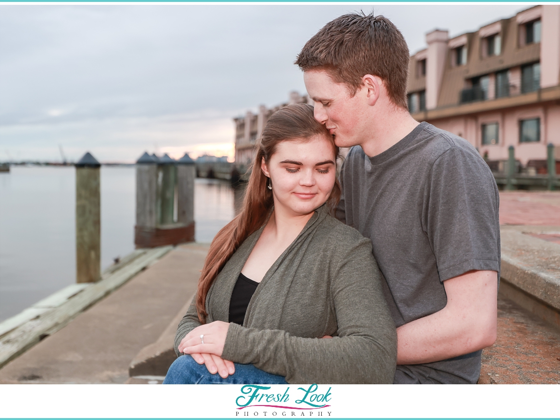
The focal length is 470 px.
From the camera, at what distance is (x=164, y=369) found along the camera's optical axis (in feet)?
9.60

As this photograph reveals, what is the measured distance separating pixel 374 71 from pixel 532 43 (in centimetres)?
2077

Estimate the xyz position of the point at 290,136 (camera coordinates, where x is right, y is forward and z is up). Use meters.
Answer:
(0.04, 1.68, 0.26)

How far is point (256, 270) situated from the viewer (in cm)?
174

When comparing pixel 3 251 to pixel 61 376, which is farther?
pixel 3 251

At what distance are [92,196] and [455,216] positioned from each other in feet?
15.3

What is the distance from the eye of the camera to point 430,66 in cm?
2351

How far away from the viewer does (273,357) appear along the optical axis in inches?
54.3

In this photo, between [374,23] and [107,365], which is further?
[107,365]

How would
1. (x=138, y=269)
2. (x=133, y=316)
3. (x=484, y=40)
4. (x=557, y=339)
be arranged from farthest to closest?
(x=484, y=40)
(x=138, y=269)
(x=133, y=316)
(x=557, y=339)

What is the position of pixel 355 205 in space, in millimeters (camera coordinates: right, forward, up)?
(296, 1855, 17)

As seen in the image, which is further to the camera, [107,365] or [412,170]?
[107,365]

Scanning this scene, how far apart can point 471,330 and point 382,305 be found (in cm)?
26

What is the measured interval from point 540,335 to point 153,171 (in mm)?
5651

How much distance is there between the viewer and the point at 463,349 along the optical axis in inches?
53.8

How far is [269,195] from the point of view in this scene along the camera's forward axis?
198cm

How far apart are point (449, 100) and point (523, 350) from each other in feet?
74.7

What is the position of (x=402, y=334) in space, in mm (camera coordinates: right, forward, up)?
(374, 1436, -379)

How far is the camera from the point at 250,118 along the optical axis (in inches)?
2020

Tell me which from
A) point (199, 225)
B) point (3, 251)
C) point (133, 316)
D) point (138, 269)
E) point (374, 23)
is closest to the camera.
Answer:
point (374, 23)

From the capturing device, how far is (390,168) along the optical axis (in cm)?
157

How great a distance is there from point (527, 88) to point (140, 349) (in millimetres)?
20231

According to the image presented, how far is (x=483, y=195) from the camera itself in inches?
51.9
